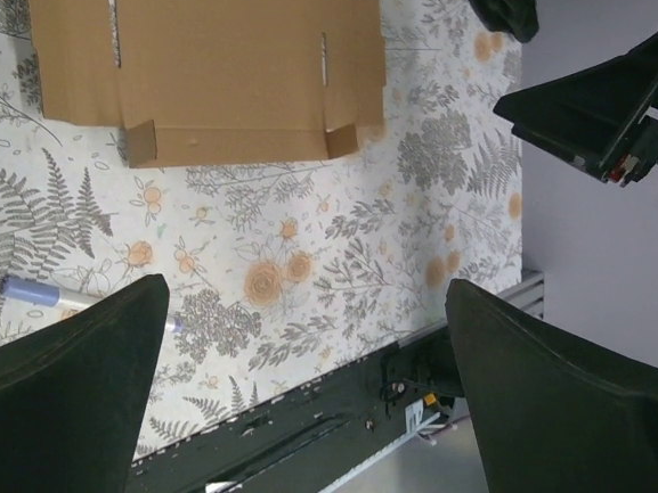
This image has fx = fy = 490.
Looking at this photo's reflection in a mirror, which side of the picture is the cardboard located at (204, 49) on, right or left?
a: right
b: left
a: right

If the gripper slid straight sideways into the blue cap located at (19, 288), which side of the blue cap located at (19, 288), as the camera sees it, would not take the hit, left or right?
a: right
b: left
b: left

